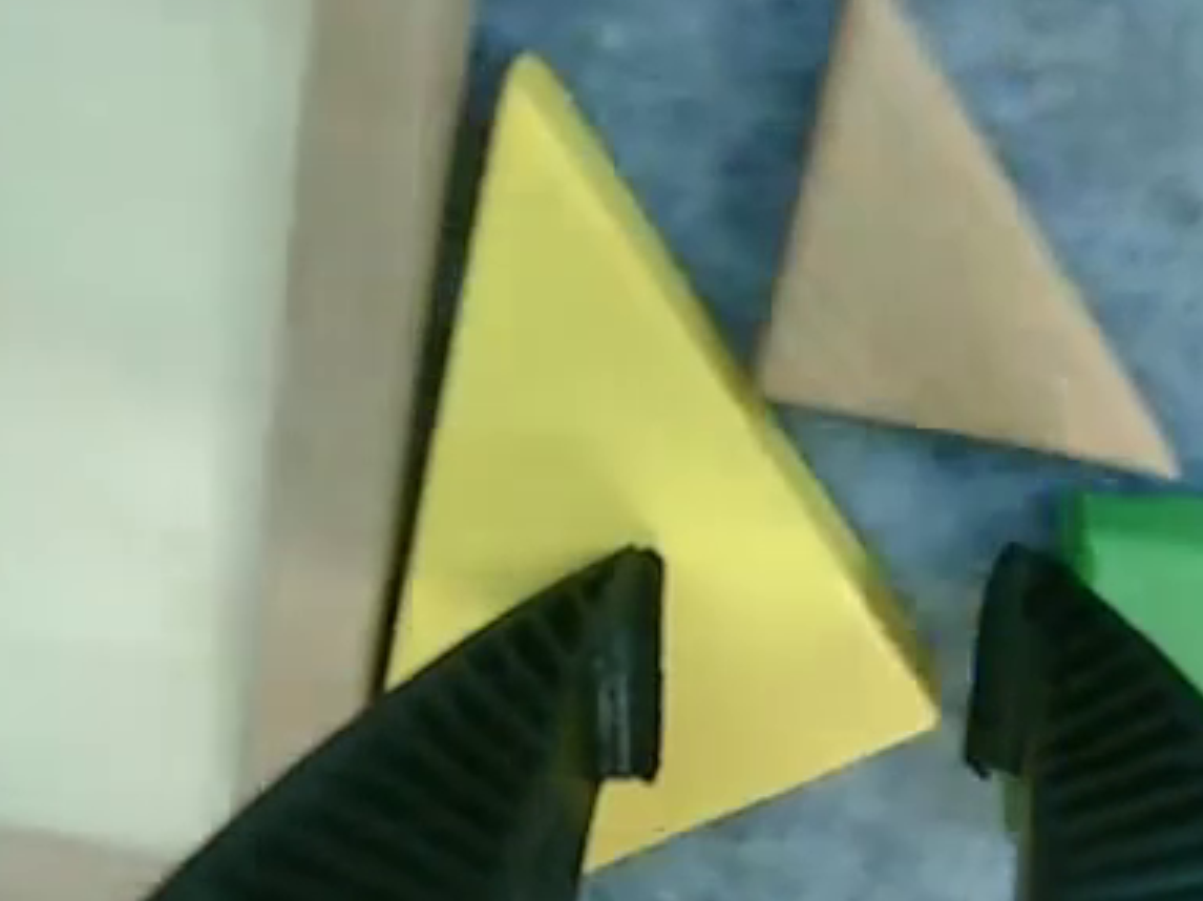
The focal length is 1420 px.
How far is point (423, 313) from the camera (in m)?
0.11
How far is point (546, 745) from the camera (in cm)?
9.7
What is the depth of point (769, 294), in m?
0.12
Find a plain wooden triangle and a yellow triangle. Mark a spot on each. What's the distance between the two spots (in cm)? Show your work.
Plain wooden triangle: pixel (924, 281), depth ≈ 10.5 cm
Yellow triangle: pixel (606, 455), depth ≈ 11.4 cm
Difference across the image ≈ 2.8 cm
Depth difference = 11.4 - 10.5 = 0.9 cm
Distance = √(difference across the image² + depth difference²) = √(2.8² + 0.9²) = 2.9 cm
